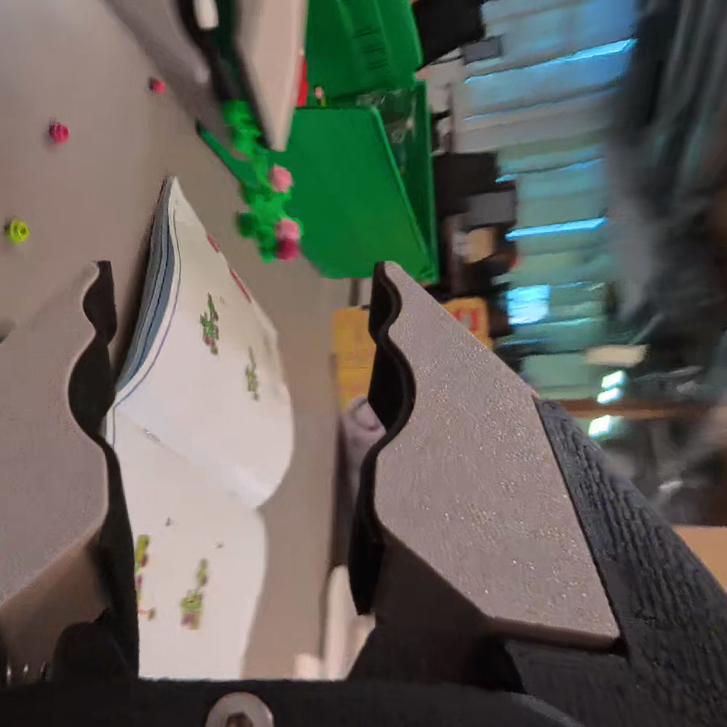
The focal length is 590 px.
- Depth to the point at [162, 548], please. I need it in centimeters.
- 24.1 centimeters
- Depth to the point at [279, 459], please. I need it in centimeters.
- 34.5 centimeters
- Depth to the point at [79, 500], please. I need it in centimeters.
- 7.1 centimeters
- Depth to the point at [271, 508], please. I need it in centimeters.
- 37.1 centimeters
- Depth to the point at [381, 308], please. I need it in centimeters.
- 12.4 centimeters
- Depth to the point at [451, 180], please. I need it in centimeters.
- 430.2 centimeters
